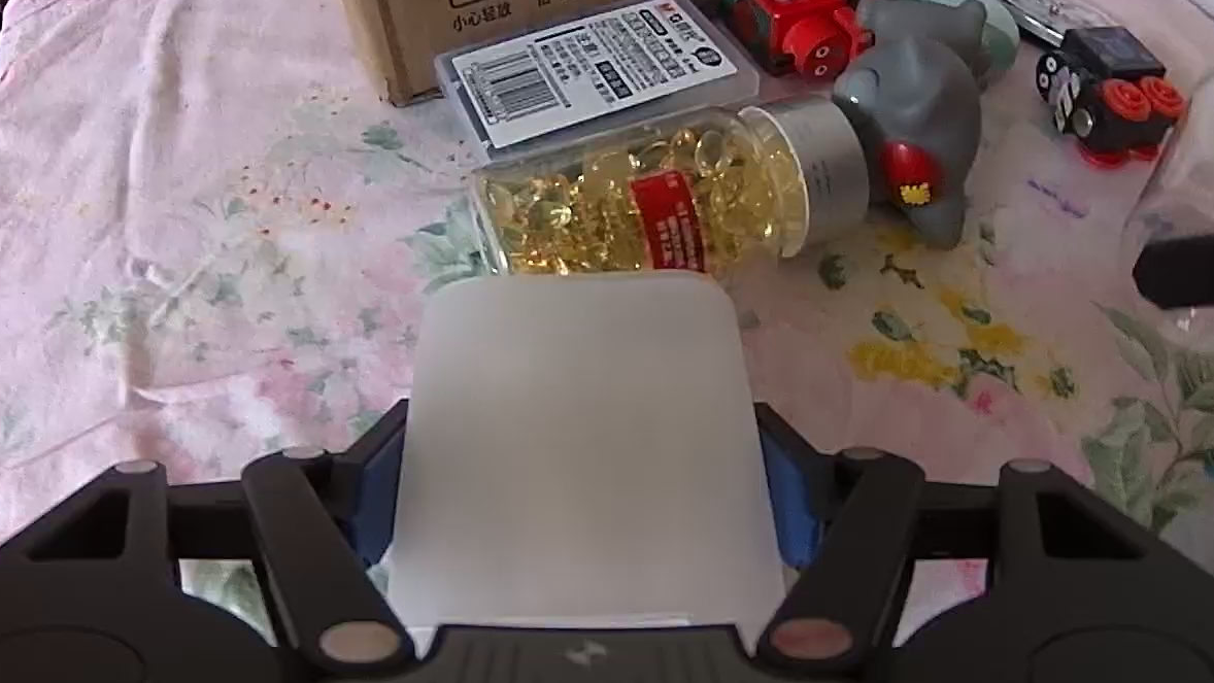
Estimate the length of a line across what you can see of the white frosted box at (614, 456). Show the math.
Physical size ≈ 5.8 cm
Edge pixels: (403, 455), (761, 457)
Apparent size = √((761 − 403)² + (457 − 455)²) = 358 px
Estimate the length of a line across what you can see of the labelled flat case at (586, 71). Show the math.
Physical size ≈ 8.5 cm
Edge pixels: (455, 101), (726, 41)
Apparent size = √((726 − 455)² + (101 − 41)²) = 278 px
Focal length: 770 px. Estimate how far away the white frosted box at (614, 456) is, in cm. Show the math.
Depth = focal length × physical size ÷ apparent size = 770 × 5.8 ÷ 358 = 12.5 cm
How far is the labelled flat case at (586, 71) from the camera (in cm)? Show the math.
Depth = focal length × physical size ÷ apparent size = 770 × 8.5 ÷ 278 = 23.5 cm
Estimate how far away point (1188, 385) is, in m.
0.17
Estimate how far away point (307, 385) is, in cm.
18.2
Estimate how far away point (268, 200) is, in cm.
22.0
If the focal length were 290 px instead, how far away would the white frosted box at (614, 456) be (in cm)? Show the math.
Depth = focal length × physical size ÷ apparent size = 290 × 5.8 ÷ 358 = 4.7 cm
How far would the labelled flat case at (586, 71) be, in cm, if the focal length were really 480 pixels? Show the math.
Depth = focal length × physical size ÷ apparent size = 480 × 8.5 ÷ 278 = 14.7 cm
